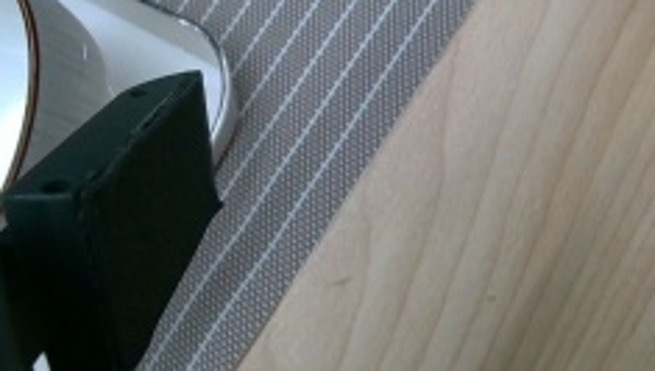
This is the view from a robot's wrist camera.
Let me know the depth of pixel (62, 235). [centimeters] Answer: Maybe 7.3 centimeters.
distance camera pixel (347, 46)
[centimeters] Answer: I'd say 20.4 centimeters.
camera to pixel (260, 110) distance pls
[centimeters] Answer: Pixel (260, 110) sits about 21.2 centimeters away.
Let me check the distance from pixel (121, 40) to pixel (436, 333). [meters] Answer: Around 0.155 meters.
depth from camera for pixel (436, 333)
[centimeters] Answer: The depth is 17.3 centimeters.
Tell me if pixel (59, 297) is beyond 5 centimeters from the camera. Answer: Yes
